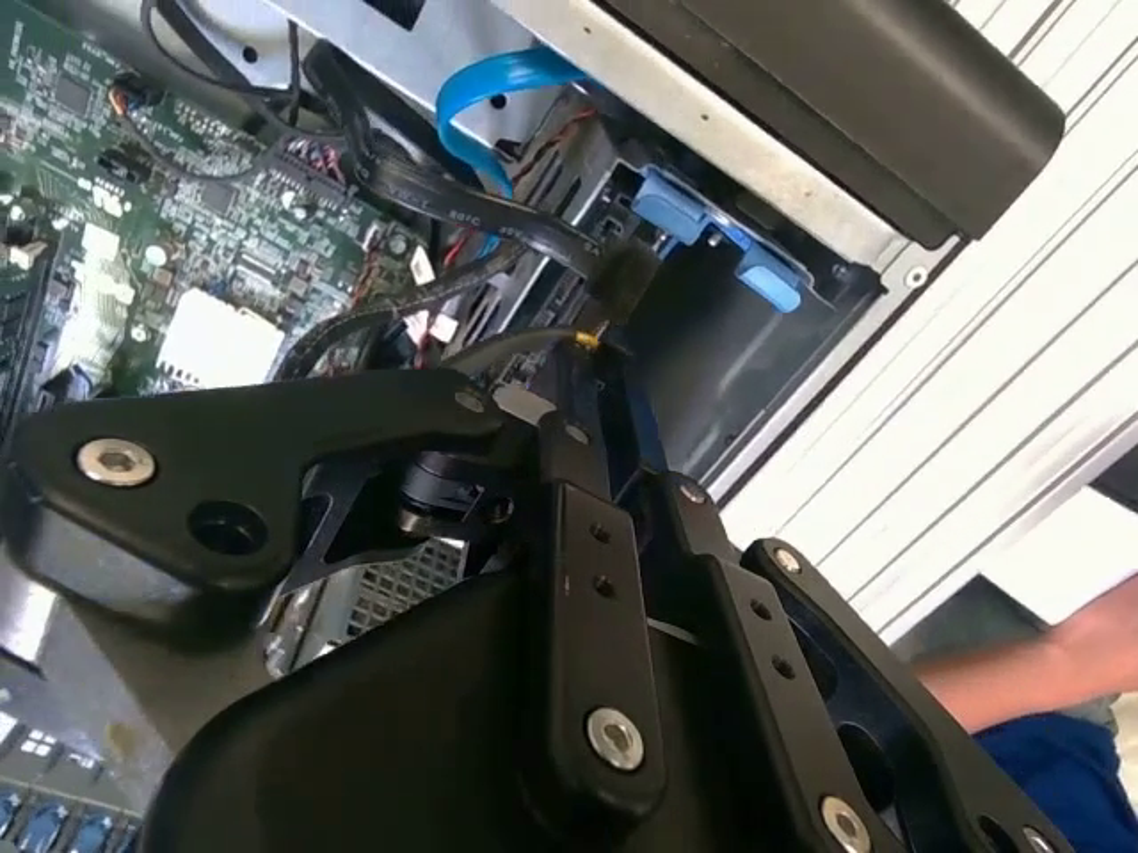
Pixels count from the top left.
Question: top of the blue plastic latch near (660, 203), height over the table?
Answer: ~14.8 cm

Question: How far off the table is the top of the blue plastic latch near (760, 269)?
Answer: ~15.1 cm

